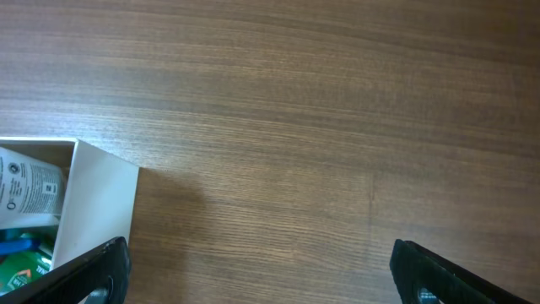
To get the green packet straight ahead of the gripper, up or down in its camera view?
Down.
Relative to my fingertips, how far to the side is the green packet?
223 millimeters left.
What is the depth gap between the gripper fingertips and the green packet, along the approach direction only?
Roughly 110 millimeters.
